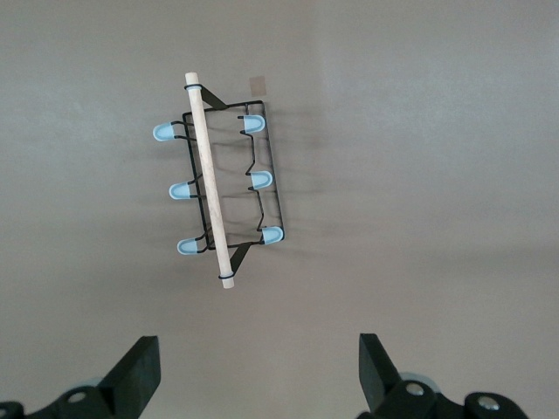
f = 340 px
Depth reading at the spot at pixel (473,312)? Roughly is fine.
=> approximately 0.59m
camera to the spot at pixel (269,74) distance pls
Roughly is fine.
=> approximately 0.53m
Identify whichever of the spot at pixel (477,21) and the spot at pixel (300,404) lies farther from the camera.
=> the spot at pixel (300,404)
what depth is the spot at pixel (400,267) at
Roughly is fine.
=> approximately 0.58m
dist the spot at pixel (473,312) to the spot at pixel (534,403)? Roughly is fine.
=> approximately 0.21m
